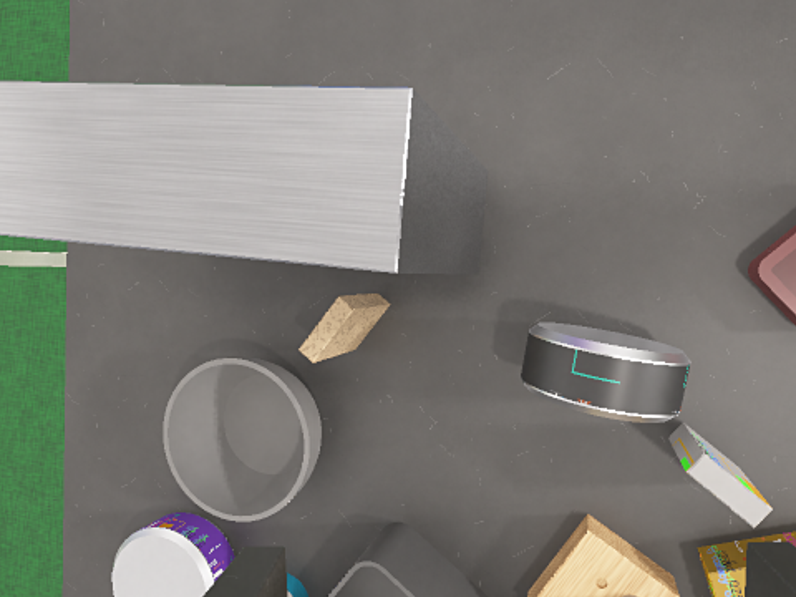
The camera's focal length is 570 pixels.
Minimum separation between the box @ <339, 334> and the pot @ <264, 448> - 1.2 inches
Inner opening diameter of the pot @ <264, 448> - 3.9 inches
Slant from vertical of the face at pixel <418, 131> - 0 deg
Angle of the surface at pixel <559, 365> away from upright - 58 deg
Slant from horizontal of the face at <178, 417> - 83 deg
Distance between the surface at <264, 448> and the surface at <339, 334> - 5.2 inches
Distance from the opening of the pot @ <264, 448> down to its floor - 1.6 inches
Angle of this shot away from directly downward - 19 deg
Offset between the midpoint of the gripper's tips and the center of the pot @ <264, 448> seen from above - 8.3 inches
